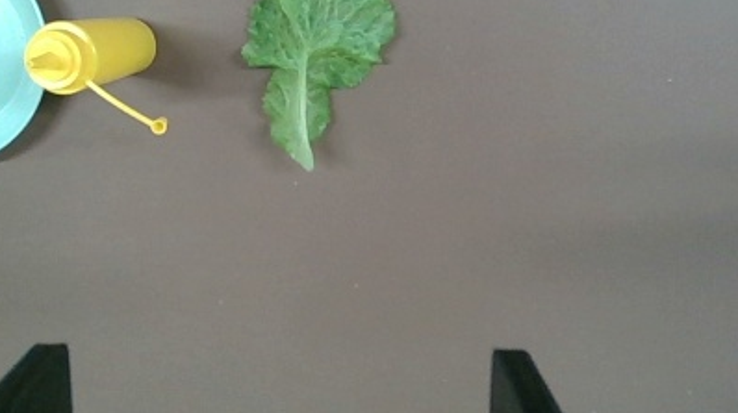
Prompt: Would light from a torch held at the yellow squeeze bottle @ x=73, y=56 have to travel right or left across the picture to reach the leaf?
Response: Right.

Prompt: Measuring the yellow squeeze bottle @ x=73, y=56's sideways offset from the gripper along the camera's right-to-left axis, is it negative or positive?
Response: Positive.

